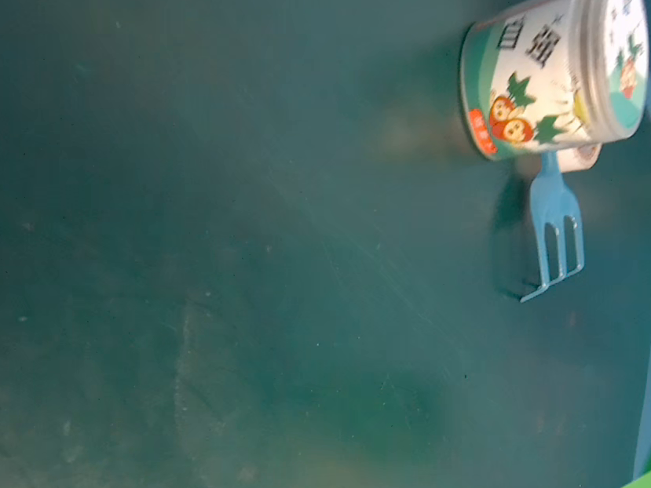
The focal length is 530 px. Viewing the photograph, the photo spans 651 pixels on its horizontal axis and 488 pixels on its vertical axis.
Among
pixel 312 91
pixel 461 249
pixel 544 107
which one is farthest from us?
pixel 461 249

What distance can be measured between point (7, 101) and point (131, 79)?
3.9cm

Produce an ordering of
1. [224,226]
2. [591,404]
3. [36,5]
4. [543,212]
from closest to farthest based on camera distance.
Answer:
[36,5], [224,226], [543,212], [591,404]

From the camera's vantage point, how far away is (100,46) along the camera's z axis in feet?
0.625

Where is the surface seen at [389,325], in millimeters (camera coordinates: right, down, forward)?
(37, 44, 285)

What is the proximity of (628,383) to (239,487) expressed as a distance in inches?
22.29

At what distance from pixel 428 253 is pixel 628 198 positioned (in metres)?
0.395

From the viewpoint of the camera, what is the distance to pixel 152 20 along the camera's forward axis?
0.667 ft

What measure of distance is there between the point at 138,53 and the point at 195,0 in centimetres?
3.3

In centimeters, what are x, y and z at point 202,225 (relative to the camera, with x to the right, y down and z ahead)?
(-4.6, -0.5, 21.1)

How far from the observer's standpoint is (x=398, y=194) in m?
0.293

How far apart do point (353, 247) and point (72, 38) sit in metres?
0.138

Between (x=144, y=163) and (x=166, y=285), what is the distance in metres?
0.040

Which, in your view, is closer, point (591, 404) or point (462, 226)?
point (462, 226)

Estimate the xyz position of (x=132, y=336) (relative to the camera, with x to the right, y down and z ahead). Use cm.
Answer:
(-6.6, 3.2, 18.9)

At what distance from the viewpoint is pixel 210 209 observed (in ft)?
0.701

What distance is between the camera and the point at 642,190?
0.617 meters

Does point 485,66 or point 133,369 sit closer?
point 133,369

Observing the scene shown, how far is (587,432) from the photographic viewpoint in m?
0.503

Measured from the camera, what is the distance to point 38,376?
0.555ft

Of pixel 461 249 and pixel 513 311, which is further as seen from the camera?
pixel 513 311

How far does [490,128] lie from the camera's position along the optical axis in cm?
33.1

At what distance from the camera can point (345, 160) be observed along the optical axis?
0.266 m
